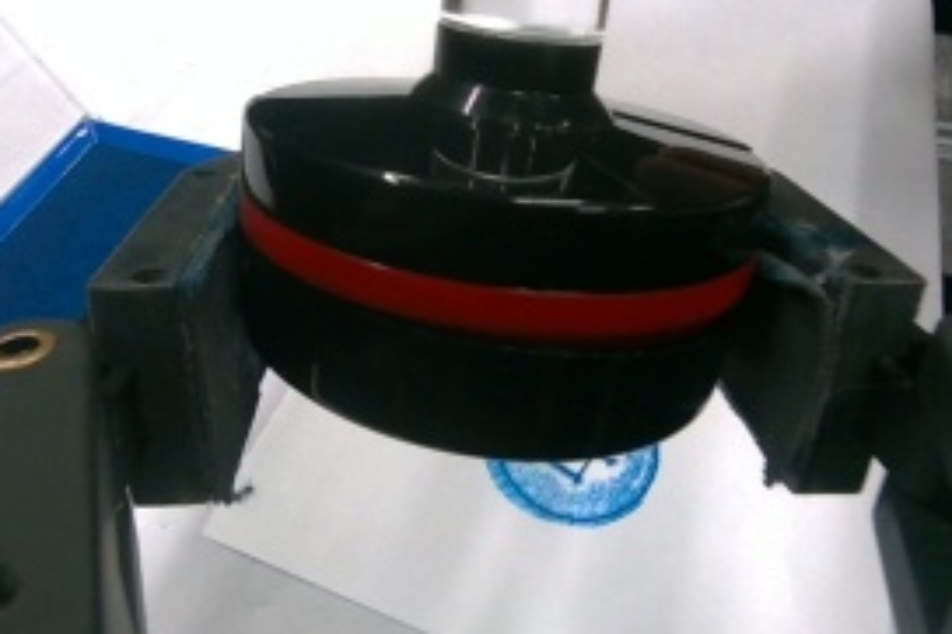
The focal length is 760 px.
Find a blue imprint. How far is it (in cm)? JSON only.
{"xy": [579, 492], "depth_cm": 18.2}
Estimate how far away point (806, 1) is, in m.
0.30
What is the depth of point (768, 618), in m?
0.16
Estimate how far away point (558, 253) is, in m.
0.07
